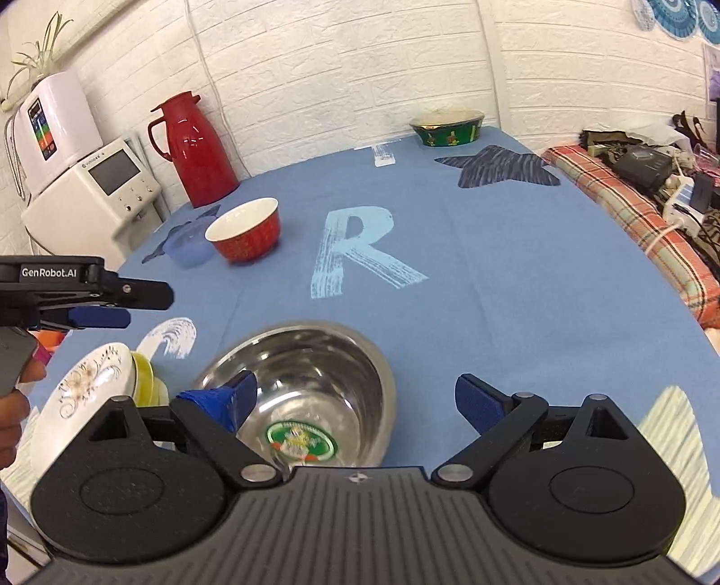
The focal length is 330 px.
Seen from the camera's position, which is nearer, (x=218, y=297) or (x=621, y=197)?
(x=218, y=297)

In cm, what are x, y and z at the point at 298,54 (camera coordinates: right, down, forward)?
(-14.8, -56.9, 64.3)

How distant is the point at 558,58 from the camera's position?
57.7 cm

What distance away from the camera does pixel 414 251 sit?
0.36 meters

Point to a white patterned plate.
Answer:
[86, 396]

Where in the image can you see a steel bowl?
(311,360)

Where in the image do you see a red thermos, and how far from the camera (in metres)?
(194,149), 0.695 metres

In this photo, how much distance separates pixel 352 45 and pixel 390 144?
26.6 cm

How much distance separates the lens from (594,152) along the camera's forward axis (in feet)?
2.06

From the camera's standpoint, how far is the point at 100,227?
0.68 m

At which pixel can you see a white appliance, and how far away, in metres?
[90,194], 0.615 metres

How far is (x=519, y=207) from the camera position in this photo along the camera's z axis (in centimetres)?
37.5

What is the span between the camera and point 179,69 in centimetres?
64.5

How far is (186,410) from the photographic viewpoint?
0.08 metres

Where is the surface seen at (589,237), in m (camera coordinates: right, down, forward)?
(0.246, -0.060, 0.297)

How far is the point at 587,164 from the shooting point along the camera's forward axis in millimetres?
606

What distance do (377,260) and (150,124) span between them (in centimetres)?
72.5

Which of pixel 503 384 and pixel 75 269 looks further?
pixel 503 384

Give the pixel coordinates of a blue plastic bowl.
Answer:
(189, 250)

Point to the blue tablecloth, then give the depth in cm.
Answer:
(450, 315), 27.1 cm

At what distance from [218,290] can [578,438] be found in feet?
1.36

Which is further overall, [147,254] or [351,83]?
[351,83]

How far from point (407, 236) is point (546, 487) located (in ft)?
1.16
